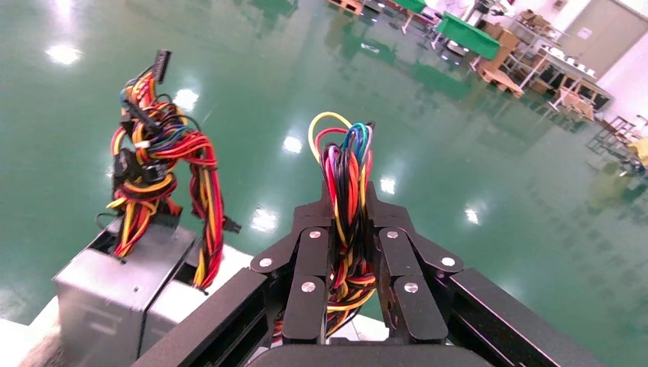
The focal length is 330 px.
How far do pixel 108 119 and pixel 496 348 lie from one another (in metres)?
1.98

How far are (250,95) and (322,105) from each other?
23.67 inches

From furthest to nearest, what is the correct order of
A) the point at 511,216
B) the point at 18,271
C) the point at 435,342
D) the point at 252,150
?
the point at 511,216, the point at 252,150, the point at 18,271, the point at 435,342

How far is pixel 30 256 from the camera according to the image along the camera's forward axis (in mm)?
1112

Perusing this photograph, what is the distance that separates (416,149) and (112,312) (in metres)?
2.70

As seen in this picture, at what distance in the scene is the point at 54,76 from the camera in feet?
5.62

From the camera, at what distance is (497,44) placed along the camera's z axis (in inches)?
178.11

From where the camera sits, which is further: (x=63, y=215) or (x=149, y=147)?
(x=63, y=215)

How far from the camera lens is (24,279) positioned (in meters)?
1.06

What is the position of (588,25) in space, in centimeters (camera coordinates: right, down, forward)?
(395.4, -244.3, 498.5)

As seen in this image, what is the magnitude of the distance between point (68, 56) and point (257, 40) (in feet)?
5.12

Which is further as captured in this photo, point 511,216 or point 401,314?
point 511,216

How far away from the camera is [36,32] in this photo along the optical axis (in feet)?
6.20

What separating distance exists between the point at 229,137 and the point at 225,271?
1.84 meters

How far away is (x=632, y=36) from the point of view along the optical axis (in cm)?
488.5

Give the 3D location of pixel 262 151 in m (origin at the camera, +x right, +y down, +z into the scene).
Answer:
(-0.391, -0.223, 2.050)

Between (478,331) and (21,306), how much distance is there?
1.37 metres

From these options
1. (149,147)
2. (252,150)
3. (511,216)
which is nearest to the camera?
(149,147)

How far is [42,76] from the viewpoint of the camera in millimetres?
1681

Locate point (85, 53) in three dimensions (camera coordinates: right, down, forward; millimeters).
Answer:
(-1415, -788, 1937)

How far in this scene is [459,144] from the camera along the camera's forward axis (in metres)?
3.08

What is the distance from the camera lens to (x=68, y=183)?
4.433 feet
